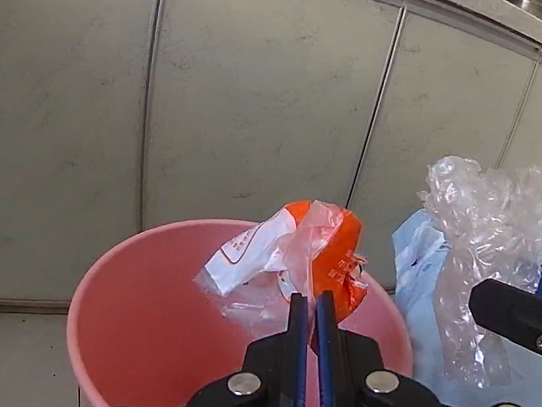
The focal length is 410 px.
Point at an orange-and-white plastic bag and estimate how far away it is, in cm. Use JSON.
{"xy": [302, 251], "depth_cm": 13.6}
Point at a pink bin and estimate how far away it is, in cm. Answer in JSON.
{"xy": [149, 339], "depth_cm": 31.1}
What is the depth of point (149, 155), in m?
0.608
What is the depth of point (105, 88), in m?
0.525
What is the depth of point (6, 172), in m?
0.519
